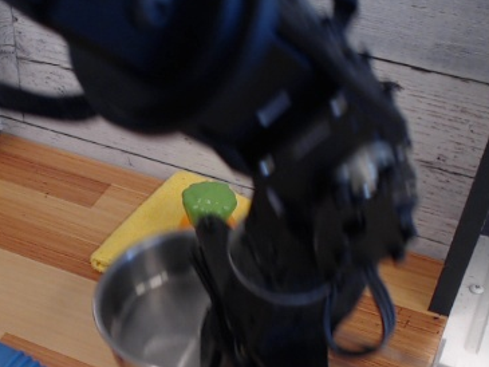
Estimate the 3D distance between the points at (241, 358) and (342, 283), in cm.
5.6
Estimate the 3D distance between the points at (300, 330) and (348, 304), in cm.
2.1
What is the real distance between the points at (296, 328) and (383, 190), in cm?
9.6
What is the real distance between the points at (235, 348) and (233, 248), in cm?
8.8
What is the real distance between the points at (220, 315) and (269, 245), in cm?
7.4
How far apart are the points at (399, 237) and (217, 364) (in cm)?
13.0
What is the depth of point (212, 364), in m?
0.364
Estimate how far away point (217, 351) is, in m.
0.353
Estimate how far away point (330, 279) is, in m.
0.262
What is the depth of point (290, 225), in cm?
24.7
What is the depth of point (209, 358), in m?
0.357
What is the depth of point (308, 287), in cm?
27.5
